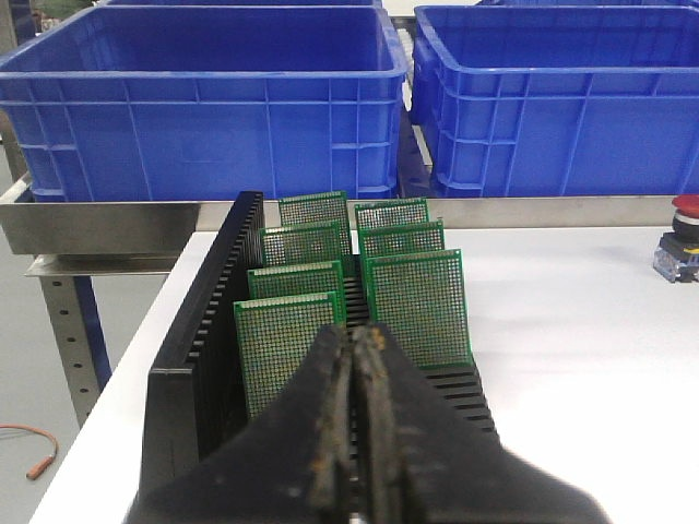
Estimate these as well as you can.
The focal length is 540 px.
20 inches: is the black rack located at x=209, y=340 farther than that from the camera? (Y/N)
N.
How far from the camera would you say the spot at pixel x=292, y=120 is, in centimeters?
~53.8 centimeters.
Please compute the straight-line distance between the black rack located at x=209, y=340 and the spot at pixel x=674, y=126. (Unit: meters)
~0.524 meters.
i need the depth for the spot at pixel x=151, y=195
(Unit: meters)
~0.576 meters.
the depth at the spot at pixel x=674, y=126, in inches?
~22.1 inches.
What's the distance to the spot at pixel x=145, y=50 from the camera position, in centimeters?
~76.3 centimeters.
